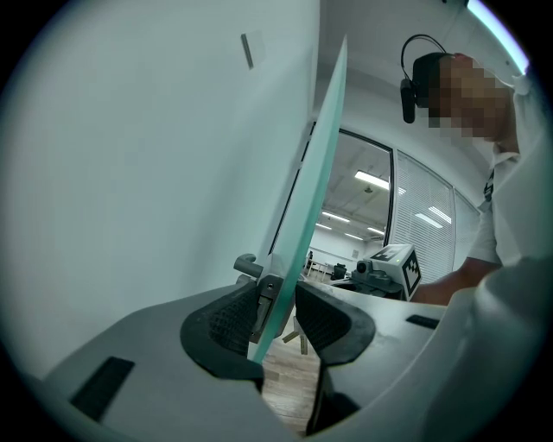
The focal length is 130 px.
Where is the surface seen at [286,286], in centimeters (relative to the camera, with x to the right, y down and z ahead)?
(0.9, 5.5, 10.2)

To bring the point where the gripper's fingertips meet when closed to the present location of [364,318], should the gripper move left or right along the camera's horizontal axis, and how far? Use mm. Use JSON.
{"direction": "right", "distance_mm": 33}

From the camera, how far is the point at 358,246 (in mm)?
4304

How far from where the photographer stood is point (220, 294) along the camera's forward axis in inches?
2.83

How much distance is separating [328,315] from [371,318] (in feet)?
0.07

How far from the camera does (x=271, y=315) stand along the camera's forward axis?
0.10 metres

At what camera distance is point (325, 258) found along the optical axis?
434.0 centimetres

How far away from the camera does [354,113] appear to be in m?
1.09

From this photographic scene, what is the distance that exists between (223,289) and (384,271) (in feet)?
0.70

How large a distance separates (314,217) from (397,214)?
1.31 metres

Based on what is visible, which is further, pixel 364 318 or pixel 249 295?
pixel 249 295

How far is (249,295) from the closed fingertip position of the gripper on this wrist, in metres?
0.04

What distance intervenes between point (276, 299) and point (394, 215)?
4.260ft

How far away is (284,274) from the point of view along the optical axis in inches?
4.13

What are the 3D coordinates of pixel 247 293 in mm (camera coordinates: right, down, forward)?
(-20, 51, 83)

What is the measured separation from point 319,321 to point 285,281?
42mm

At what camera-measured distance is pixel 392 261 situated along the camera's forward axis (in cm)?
14.7

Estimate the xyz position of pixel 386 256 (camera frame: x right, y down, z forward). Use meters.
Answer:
(0.179, 0.060, 0.170)

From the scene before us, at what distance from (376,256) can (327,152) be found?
198 mm

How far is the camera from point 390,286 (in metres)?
0.13

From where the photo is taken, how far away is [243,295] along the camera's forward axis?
78 mm
